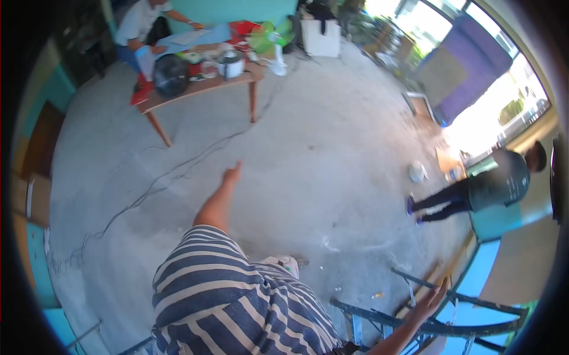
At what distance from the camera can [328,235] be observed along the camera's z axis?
141.0cm

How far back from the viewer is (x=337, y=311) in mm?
1142

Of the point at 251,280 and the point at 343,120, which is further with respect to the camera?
the point at 343,120

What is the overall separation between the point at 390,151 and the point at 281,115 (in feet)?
4.194

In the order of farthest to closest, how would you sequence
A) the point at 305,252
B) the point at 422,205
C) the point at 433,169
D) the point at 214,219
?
the point at 433,169
the point at 422,205
the point at 305,252
the point at 214,219

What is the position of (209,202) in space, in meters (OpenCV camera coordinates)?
(-0.205, 0.060, 0.436)

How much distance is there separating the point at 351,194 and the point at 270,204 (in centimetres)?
71.1

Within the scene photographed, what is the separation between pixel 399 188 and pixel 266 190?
52.87 inches

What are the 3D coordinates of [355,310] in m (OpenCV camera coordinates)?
(0.478, 0.938, 0.975)

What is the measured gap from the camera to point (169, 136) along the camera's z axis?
4.333 feet

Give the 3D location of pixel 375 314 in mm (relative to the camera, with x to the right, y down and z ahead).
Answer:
(564, 883, 832)

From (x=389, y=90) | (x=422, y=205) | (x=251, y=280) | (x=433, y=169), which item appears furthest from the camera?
(x=389, y=90)

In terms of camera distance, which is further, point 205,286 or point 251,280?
point 251,280

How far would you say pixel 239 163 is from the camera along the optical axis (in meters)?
0.668

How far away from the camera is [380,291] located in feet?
4.218

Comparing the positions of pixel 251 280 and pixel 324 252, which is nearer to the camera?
pixel 251 280

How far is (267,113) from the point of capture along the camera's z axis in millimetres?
1639

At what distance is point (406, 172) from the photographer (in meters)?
1.701

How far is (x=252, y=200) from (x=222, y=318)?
4.194 feet

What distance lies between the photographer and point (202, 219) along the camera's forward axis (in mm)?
365

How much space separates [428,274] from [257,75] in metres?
2.428

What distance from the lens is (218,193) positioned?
19.57 inches

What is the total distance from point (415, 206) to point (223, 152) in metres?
1.947
